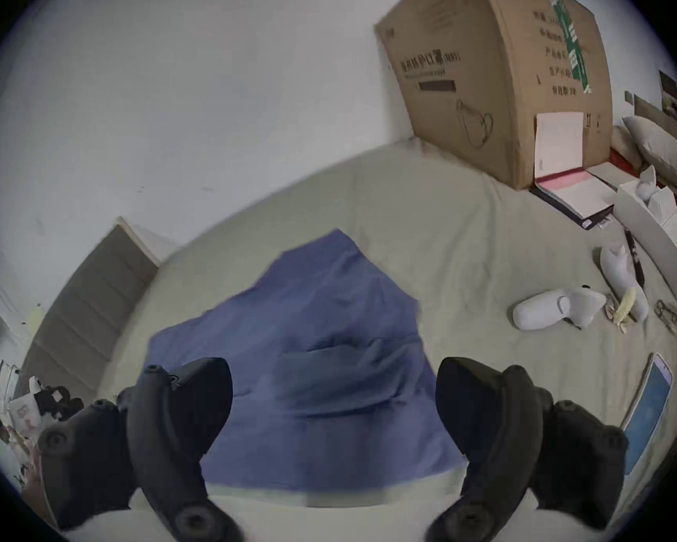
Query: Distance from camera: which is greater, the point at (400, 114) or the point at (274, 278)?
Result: The point at (400, 114).
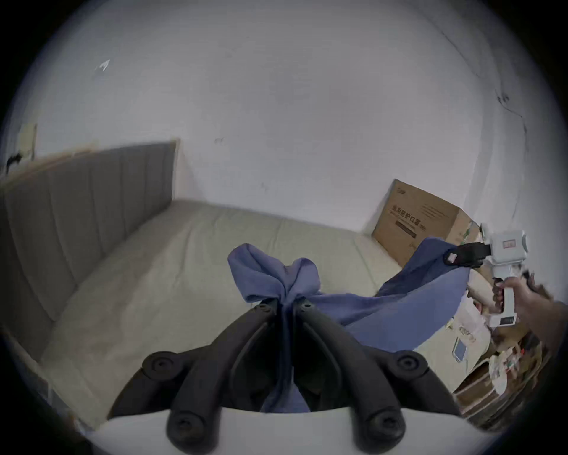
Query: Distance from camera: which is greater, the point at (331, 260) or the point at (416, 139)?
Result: The point at (416, 139).
